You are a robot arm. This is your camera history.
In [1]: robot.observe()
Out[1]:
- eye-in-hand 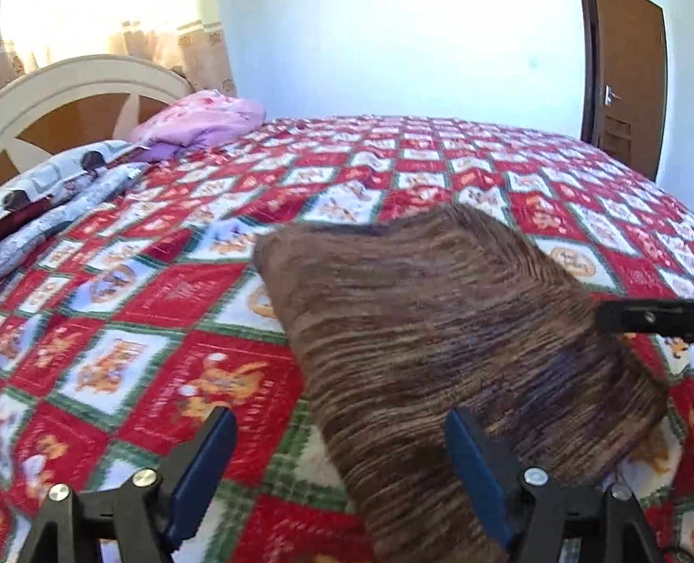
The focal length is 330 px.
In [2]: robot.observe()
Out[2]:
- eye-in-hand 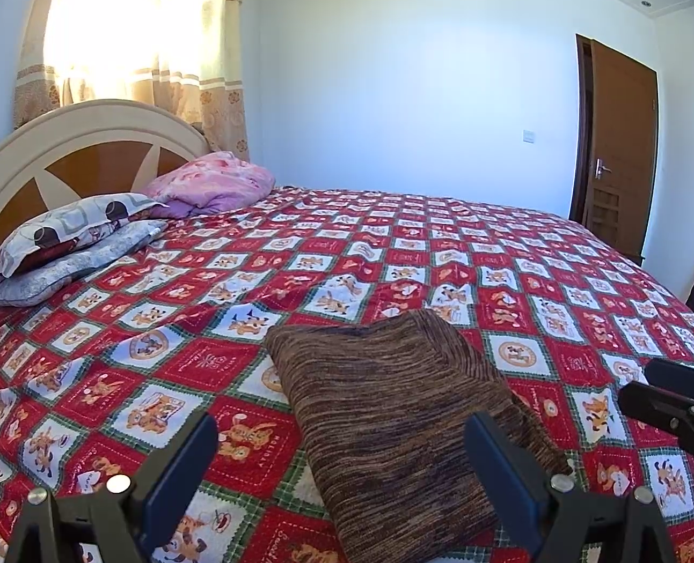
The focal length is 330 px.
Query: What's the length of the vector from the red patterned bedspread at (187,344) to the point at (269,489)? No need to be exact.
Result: 24 cm
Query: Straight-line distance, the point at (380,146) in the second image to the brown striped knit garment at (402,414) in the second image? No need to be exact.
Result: Best guess: 233 cm.
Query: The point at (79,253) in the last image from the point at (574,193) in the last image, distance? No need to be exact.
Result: approx 293 cm
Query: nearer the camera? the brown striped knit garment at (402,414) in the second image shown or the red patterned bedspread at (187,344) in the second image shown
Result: The brown striped knit garment, it seems.
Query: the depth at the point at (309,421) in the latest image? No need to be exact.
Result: Somewhere near 22 cm.
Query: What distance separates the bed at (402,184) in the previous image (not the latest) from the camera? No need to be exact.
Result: Roughly 50 cm from the viewpoint.
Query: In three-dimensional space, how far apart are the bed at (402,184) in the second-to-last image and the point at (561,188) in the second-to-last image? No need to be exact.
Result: Close to 28 cm.
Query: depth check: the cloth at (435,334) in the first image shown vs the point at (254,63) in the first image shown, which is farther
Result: The farther one is the point at (254,63) in the first image shown.
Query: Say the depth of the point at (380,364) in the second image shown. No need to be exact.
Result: Approximately 30 cm.
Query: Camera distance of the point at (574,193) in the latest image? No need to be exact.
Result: About 208 cm.
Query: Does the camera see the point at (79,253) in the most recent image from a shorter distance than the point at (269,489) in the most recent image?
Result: no
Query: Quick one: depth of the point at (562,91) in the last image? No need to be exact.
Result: It's roughly 181 cm from the lens.
